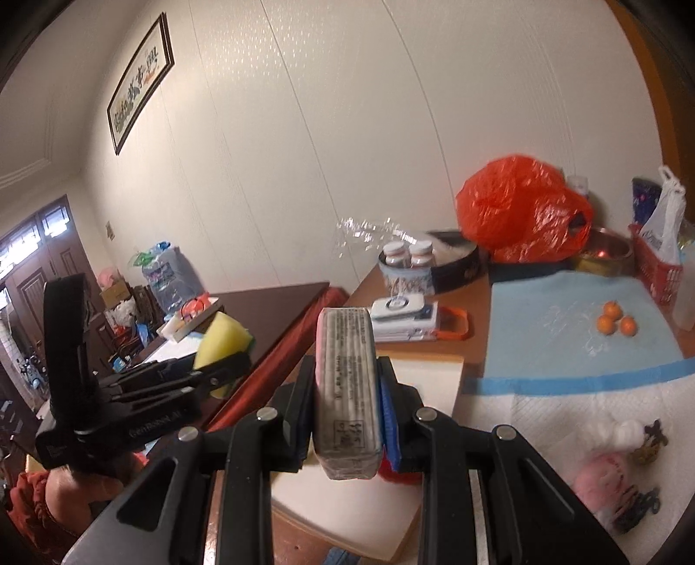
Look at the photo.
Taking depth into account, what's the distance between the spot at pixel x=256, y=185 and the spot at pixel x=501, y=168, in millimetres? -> Roughly 871 millimetres.
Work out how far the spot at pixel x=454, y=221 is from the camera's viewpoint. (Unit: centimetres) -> Roughly 73.1 centimetres.
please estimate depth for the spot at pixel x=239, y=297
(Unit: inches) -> Roughly 47.9 inches.
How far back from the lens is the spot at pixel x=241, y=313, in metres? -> Roughly 1.030 metres.
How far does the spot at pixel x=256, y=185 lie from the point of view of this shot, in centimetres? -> Roughly 96.5 centimetres.
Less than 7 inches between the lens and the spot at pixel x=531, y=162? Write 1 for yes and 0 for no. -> 0
